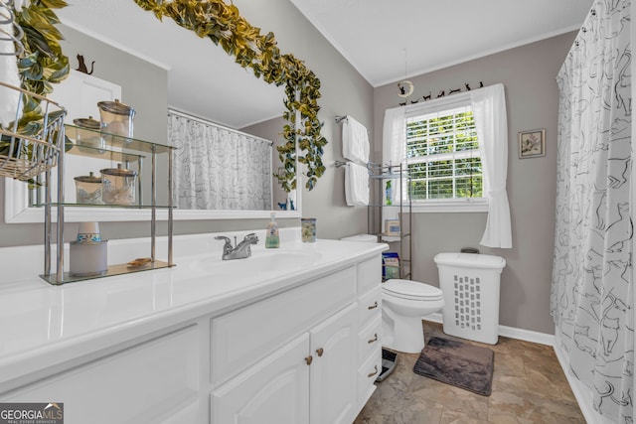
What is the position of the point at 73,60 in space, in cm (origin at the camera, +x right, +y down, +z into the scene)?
(-77, -48, 84)

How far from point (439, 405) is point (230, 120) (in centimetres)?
194

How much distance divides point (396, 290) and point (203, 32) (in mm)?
1986

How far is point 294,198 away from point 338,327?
3.03 feet

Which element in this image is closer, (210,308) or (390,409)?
(210,308)

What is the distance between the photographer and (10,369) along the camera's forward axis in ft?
1.10

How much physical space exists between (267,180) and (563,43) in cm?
262

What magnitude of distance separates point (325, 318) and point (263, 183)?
33.5 inches

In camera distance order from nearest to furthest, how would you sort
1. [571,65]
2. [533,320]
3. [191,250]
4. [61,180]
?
[61,180] → [191,250] → [571,65] → [533,320]

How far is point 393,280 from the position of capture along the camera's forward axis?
7.52 feet

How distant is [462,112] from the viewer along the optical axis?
260cm

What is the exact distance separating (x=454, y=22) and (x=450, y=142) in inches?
39.8

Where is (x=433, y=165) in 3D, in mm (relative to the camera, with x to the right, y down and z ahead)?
(1188, -479, 2736)

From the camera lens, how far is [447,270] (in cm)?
235

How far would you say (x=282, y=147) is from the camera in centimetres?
168

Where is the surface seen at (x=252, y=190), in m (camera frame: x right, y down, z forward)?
(-0.36, -0.12, 1.48)

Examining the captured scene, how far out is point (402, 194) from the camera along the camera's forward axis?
2.88 metres

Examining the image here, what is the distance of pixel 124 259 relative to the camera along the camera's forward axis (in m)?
0.93

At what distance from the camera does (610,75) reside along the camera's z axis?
1.20m

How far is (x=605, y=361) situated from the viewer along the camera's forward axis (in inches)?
42.4

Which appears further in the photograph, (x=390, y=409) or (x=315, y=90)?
(x=315, y=90)

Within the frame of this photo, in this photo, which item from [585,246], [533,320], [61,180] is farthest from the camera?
[533,320]

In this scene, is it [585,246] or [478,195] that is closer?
[585,246]
